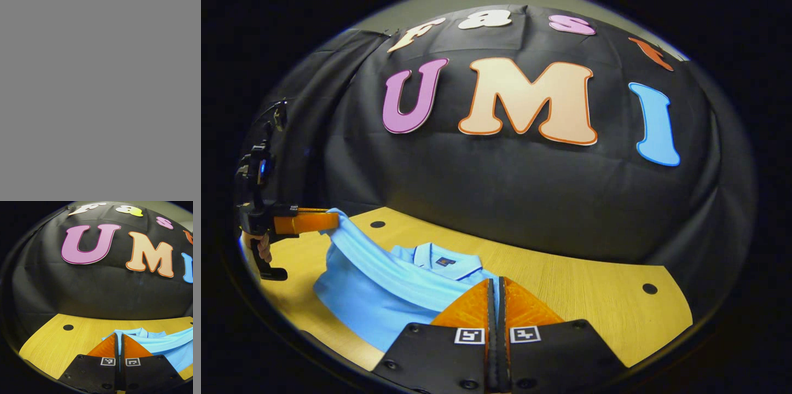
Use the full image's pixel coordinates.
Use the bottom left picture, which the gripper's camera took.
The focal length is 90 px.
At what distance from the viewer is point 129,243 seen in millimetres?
341

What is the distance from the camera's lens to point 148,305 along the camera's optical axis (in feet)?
1.371

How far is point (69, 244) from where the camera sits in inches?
14.59

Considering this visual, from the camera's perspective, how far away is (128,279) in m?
0.395

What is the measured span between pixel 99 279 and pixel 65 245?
303 millimetres

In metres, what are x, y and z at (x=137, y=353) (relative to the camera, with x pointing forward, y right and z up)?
(0.071, 0.042, -0.075)

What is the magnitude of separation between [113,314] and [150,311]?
0.741ft

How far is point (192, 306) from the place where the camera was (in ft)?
1.187

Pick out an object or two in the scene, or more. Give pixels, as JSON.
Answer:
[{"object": "worktop", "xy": [51, 345]}]

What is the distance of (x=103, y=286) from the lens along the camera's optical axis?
1.381 ft

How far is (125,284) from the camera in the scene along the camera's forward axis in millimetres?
404

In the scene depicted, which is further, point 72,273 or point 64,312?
point 64,312

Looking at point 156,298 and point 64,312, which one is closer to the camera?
point 156,298

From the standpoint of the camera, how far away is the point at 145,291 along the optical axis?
1.312ft

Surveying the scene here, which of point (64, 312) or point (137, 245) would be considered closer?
point (137, 245)

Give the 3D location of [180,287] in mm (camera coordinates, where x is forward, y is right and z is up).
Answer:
(355, 533, 88)

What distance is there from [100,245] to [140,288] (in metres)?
0.330

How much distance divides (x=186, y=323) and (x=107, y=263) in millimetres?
668
